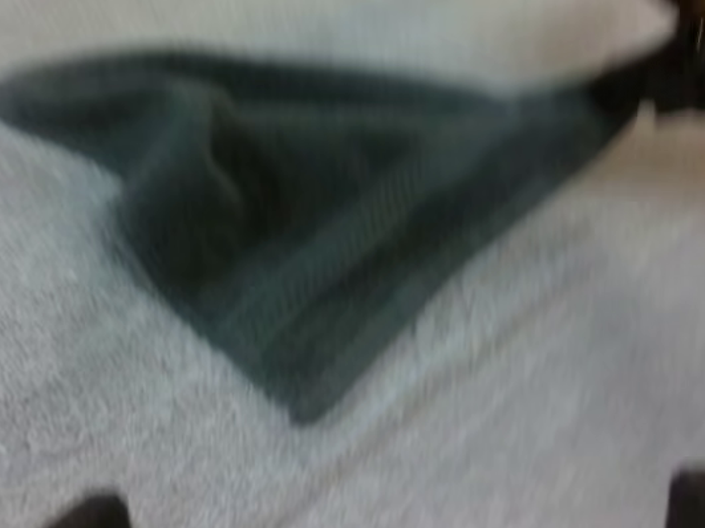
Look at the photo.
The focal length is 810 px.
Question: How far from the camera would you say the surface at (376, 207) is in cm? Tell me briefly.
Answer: From where the picture was taken, the surface at (376, 207) is about 42.6 centimeters away.

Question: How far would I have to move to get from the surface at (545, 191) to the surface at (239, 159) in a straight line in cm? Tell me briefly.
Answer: The distance separating the surface at (545, 191) and the surface at (239, 159) is roughly 17.8 centimeters.

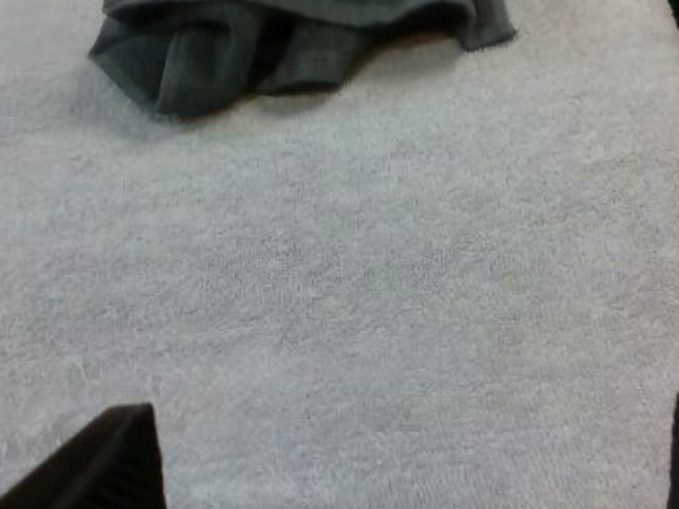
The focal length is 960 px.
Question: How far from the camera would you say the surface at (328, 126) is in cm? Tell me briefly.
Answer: From where the picture was taken, the surface at (328, 126) is about 50.5 centimeters away.

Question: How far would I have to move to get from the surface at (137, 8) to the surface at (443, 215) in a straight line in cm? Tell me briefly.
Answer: The distance separating the surface at (137, 8) and the surface at (443, 215) is roughly 20.4 centimeters.

